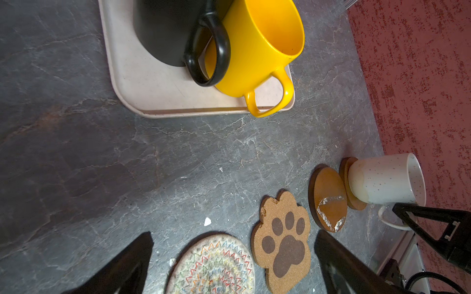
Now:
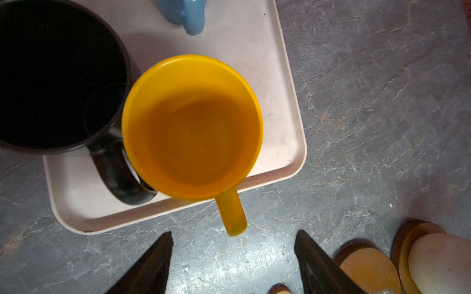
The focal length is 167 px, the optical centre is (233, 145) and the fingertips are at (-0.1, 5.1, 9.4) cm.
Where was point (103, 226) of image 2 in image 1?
[157, 115]
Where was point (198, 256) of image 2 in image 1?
[229, 160]
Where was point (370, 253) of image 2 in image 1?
[330, 171]
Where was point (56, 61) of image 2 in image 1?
out of view
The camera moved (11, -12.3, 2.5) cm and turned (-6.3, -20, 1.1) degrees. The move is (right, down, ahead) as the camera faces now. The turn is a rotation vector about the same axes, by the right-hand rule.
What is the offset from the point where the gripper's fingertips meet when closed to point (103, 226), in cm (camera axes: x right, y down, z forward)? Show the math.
Match in image 1: (157, 115)
Lens distortion: small
Without the rotation = (157, 115) rotated by (6.3, 20, -1.1) degrees = (218, 100)
Shift in y = 100 - 226 = -126 px
Pixels from centre = 100 - 145 = -45 px
Depth = (focal length · move down - pixels from centre · move ahead) / shift = (167 · (-12.3) - (-45) · 2.5) / (-126) = (-2054.1 - (-112.5)) / (-126) = -1941.6 / (-126) = 15.4 cm
Right of the camera ≈ -12.1 cm
Down from the camera ≈ 7.0 cm
From the fingertips = (right, down, depth) - fingertips = (-12.1, 7.0, 15.4) - (-0.1, 5.1, 9.4) = (-12.0, 1.9, 6.0) cm
If I closed now, would that point be between the fingertips? no
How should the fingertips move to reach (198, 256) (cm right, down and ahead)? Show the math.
Match in image 1: (229, 160)
Lens distortion: small
Without the rotation = (229, 160) rotated by (6.3, 20, -1.1) degrees = (289, 141)
Shift in y = 141 - 256 = -115 px
Pixels from centre = 141 - 145 = -4 px
Depth = (focal length · move down - pixels from centre · move ahead) / shift = (167 · (-12.3) - (-4) · 2.5) / (-115) = (-2054.1 - (-10)) / (-115) = -2044.1 / (-115) = 17.8 cm
Right of the camera ≈ -3.8 cm
Down from the camera ≈ 11.2 cm
From the fingertips = (right, down, depth) - fingertips = (-3.8, 11.2, 17.8) - (-0.1, 5.1, 9.4) = (-3.7, 6.1, 8.4) cm
If I closed now, would that point be between the fingertips? no
